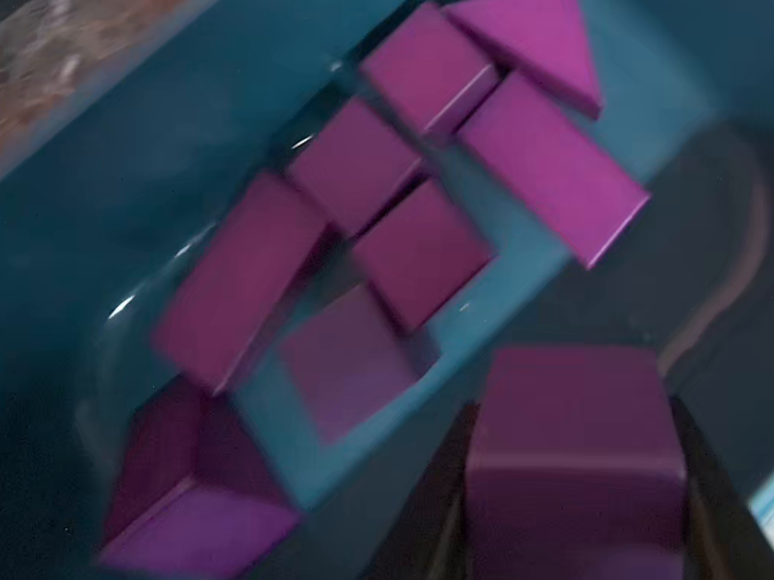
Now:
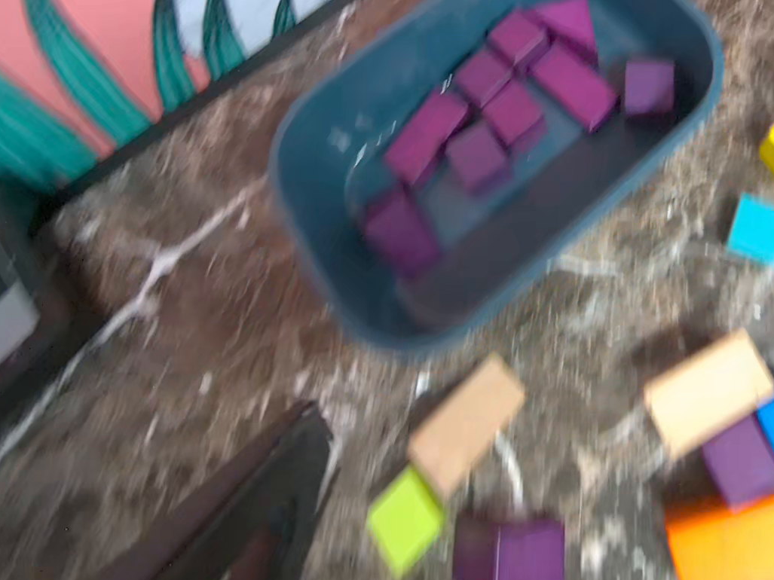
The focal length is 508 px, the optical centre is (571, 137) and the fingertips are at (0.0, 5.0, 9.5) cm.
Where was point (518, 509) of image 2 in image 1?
out of view
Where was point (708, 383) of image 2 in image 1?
out of view
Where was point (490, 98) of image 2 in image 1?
[372, 216]
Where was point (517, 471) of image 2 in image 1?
out of view
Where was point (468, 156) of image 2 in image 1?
[321, 351]
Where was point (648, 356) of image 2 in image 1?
out of view
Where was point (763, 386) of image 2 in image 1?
out of view
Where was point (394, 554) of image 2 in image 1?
out of view
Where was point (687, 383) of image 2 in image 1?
out of view
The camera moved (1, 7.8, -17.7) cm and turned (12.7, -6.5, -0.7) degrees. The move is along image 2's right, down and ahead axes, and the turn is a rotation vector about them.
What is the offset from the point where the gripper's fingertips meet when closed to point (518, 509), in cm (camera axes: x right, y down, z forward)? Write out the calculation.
Match in image 1: out of view, so can't triangulate
Depth by eye ≈ 26.8 cm
Right of the camera ≈ -2.8 cm
Down from the camera ≈ 18.4 cm
Offset = (right, down, depth) − fingertips = (-2.8, 18.4, 26.8) − (0.0, 5.0, 9.5) = (-2.8, 13.4, 17.3) cm
Would the fingertips close on that exact spot? no
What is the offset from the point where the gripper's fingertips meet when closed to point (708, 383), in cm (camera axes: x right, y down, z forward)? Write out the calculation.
Match in image 1: out of view, so can't triangulate
Depth by eye ≈ 25.3 cm
Right of the camera ≈ 6.8 cm
Down from the camera ≈ 11.5 cm
Offset = (right, down, depth) − fingertips = (6.8, 11.5, 25.3) − (0.0, 5.0, 9.5) = (6.8, 6.5, 15.8) cm
Would the fingertips close on that exact spot? no
